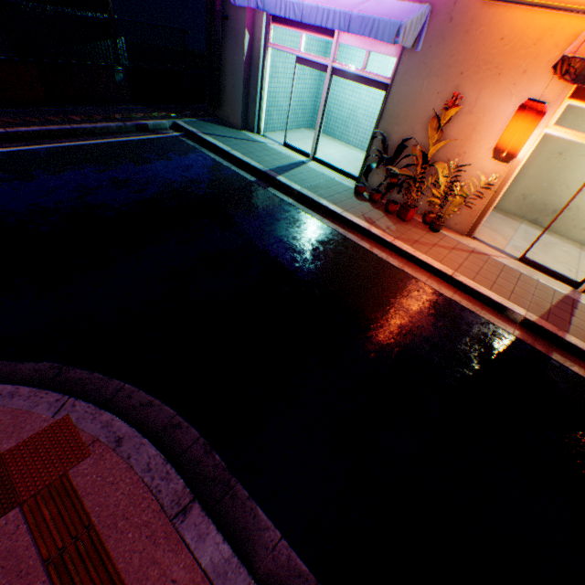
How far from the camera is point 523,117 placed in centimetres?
499

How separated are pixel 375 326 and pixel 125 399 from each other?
353 centimetres

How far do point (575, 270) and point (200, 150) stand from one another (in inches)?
407

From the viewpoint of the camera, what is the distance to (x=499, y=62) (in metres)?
5.48

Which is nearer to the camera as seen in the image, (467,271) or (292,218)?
(467,271)

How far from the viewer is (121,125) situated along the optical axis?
28.2ft

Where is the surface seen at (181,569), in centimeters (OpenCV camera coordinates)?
(-82, 206, 217)

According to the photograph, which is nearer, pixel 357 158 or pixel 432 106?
pixel 432 106

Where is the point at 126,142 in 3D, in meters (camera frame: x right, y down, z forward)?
(-4.71, -4.27, 8.30)

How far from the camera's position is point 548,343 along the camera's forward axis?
16.7ft

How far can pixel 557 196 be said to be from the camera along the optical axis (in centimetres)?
799

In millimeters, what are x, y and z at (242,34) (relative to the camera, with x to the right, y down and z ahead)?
(-1454, -7538, 8539)

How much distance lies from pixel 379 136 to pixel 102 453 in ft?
27.1

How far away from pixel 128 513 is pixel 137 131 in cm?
1007

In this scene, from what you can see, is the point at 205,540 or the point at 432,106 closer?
the point at 205,540

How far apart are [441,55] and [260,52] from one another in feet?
17.7

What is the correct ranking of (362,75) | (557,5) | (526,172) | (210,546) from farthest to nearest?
(526,172), (362,75), (557,5), (210,546)

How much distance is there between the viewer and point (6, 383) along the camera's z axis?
10.1 ft

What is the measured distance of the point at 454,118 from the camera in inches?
247

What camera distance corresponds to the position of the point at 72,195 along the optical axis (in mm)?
5887

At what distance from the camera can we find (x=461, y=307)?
543cm

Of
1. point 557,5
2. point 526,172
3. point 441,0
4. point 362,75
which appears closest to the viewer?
point 557,5

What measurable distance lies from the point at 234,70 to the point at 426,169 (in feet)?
22.9
